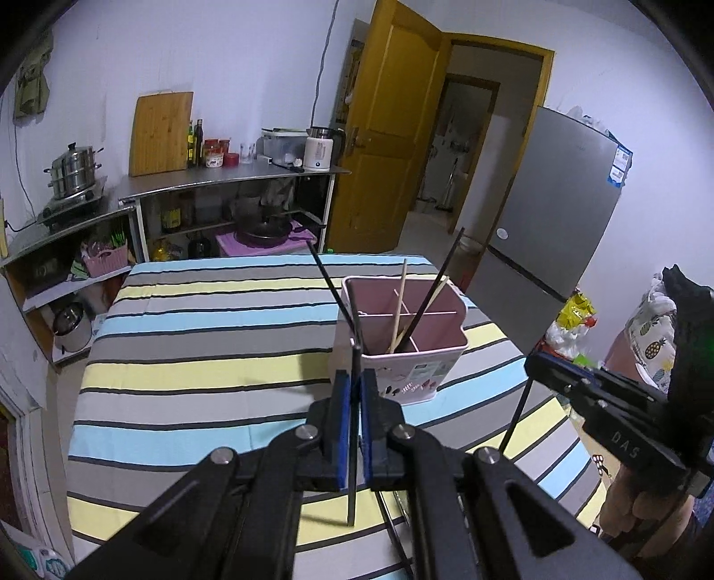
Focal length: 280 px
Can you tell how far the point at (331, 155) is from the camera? Depth: 50.6 in.
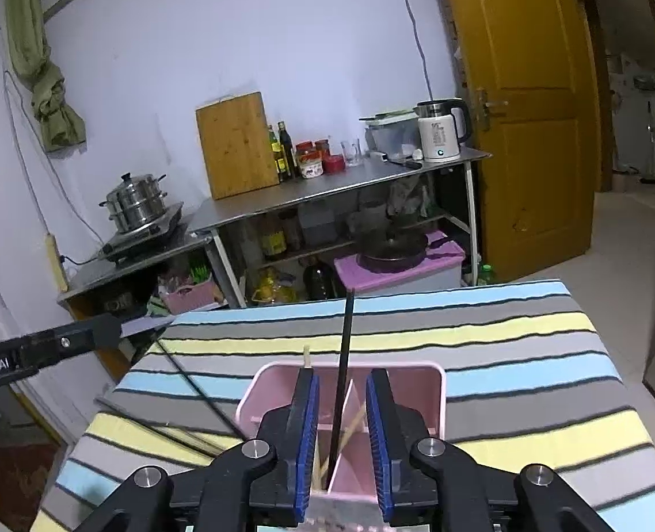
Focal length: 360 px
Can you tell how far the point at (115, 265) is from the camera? Depth: 48.5 in.
